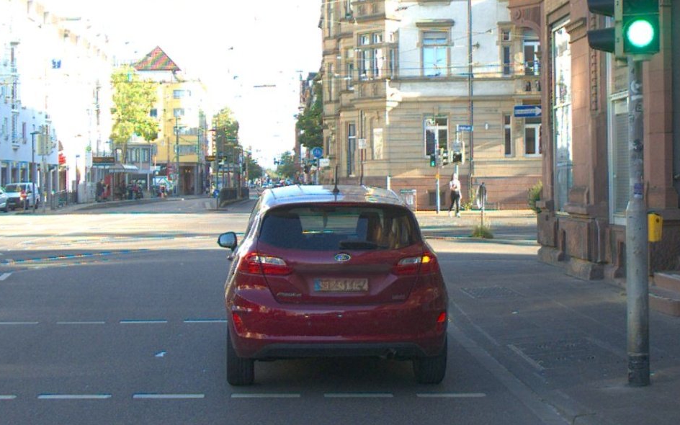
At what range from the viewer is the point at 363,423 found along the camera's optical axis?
7.93 meters

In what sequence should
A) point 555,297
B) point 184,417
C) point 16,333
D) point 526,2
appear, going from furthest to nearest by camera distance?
point 526,2, point 555,297, point 16,333, point 184,417

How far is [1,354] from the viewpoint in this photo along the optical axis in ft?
34.2

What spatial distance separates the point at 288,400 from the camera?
8259 mm

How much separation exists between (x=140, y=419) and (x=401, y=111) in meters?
51.9

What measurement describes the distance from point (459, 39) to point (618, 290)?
4504cm

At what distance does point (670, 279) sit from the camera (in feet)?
42.4

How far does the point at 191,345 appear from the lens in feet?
36.3

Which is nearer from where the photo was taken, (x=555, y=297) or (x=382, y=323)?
(x=382, y=323)

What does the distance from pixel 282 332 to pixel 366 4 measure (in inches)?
2047

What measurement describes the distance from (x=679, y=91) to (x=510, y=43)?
149 feet

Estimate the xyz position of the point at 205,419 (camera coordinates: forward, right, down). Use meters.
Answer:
(7.72, -0.88, 1.30)

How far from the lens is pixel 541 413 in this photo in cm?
791

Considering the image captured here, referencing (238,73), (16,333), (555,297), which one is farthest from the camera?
(238,73)

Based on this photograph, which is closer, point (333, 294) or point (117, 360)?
point (333, 294)

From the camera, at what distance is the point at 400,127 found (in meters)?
59.0

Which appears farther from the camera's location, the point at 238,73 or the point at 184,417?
the point at 238,73

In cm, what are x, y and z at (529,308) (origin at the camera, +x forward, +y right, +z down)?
(1347, 220, 106)

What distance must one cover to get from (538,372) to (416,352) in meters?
1.80

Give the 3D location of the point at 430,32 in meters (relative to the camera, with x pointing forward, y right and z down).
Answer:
(58.73, 4.61, -8.74)

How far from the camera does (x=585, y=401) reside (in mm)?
8187

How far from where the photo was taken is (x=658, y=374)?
9.05 m

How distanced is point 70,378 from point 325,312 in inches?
94.2
